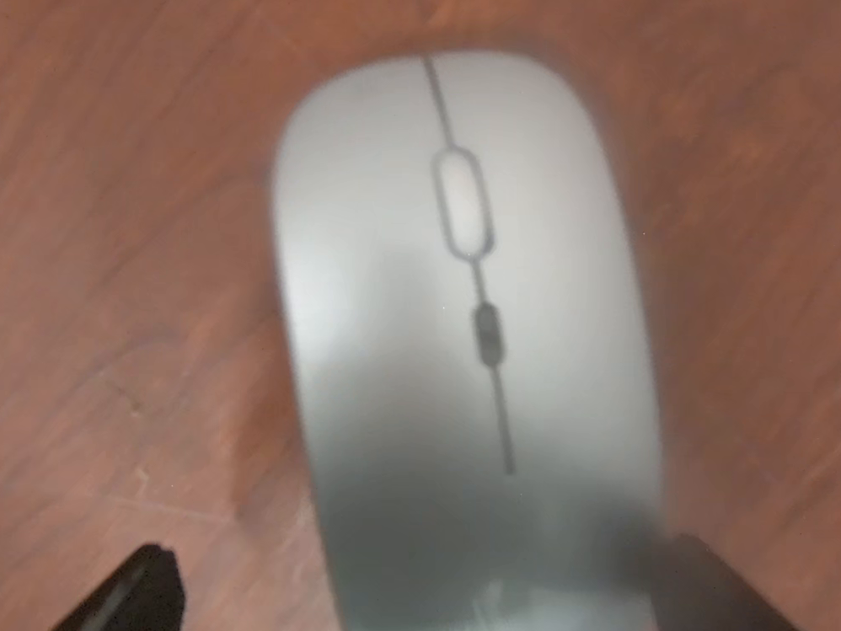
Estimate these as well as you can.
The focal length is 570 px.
Up or down, and how much, to bring the fingers in line with the mouse in the wrist camera picture?
1) up 4.0 cm
2) down 4.0 cm
Answer: 1)
